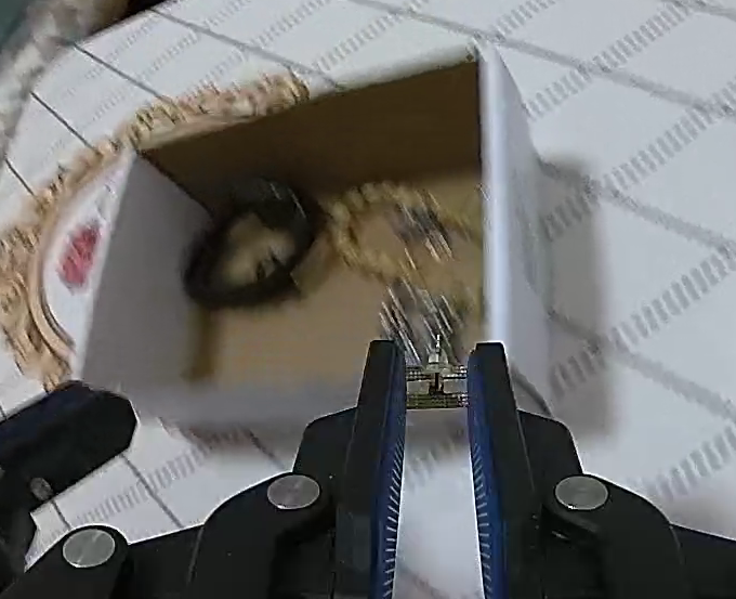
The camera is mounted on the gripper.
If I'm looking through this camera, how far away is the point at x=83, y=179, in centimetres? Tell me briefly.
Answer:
The point at x=83, y=179 appears at a camera distance of 43.8 cm.
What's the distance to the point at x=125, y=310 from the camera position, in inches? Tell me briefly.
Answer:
From the viewpoint of this photo, the point at x=125, y=310 is 11.4 in away.
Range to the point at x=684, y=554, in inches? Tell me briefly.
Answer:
Relative to the camera, the point at x=684, y=554 sits at a depth of 2.9 in.
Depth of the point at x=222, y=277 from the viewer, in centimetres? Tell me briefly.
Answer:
The point at x=222, y=277 has a depth from the camera of 33.9 cm.
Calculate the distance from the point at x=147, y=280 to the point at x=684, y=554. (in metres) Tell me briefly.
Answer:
The 3D distance between the point at x=147, y=280 and the point at x=684, y=554 comes to 0.276 m.
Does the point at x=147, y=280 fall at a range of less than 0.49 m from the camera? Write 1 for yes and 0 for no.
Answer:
1
